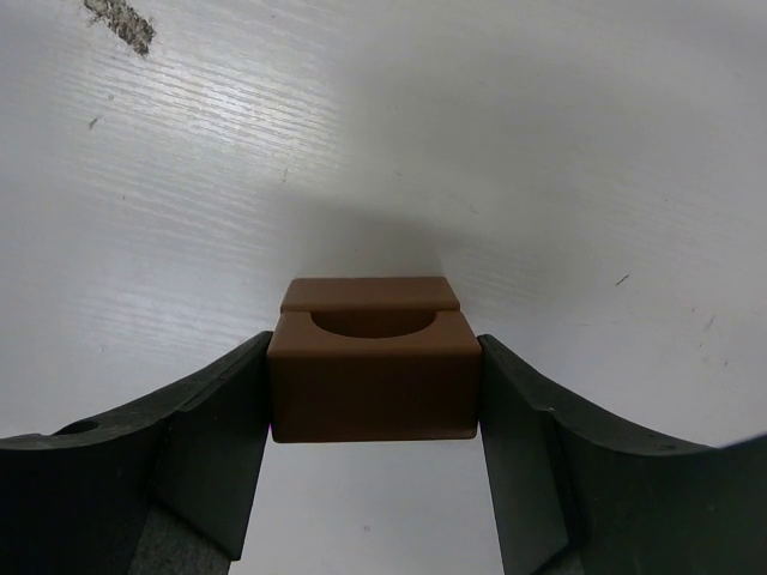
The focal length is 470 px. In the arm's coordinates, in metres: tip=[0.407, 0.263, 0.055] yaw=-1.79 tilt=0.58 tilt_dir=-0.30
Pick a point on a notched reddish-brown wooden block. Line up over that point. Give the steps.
Notched reddish-brown wooden block: at (381, 365)
Spot straight below the gripper: (375, 344)
Gap right in the image: about 0.002 m
Gap up in the image: about 0.004 m
Image right, in the arm's axes = (cos(yaw), sin(yaw)) = (cos(-1.79), sin(-1.79)) = (-0.217, -0.976)
Image up, in the arm's axes = (-sin(yaw), cos(yaw)) = (0.976, -0.217)
Move = gap right * image right + gap up * image up = 0.002 * (-0.217, -0.976) + 0.004 * (0.976, -0.217) = (0.003, -0.003) m
Target = tip + move = (0.407, 0.263) + (0.003, -0.003) = (0.410, 0.260) m
Length of the move = sqrt(0.003^2 + (-0.003)^2) = 0.004 m
Lined up already (within 0.02 m)? 0.004 < 0.02, so yes
